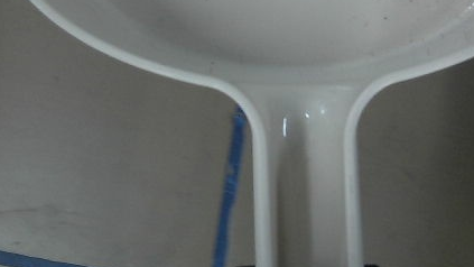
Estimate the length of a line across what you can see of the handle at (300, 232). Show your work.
True size ~ 2.9 cm
Endpoints: (256, 234), (360, 230)
Size in pixels = sqrt((360 - 256)**2 + (234 - 230)**2) = 104 px
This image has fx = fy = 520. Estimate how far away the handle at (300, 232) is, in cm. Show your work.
Depth = focal length * true size / size in pixels = 520 * 2.9 / 104 = 14.5 cm
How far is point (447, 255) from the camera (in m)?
0.38
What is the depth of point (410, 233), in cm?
38.2
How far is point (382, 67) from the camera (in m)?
0.17
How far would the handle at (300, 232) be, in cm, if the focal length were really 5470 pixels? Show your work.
Depth = focal length * true size / size in pixels = 5470 * 2.9 / 104 = 152.5 cm
